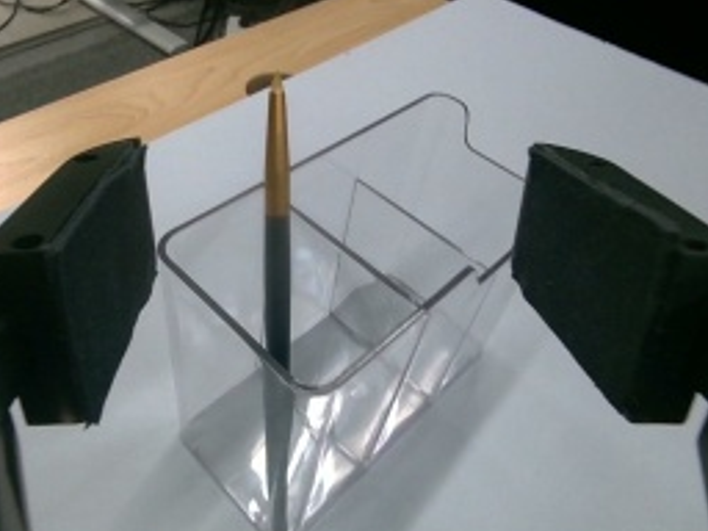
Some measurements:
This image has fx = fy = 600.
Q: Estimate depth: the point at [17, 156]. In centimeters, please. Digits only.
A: 34.3
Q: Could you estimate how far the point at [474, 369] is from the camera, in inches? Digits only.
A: 10.6
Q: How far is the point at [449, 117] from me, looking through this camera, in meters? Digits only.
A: 0.224
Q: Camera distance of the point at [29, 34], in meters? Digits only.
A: 1.548
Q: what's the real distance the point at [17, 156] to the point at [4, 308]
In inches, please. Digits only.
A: 12.7
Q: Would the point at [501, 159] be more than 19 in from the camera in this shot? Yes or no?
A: No.
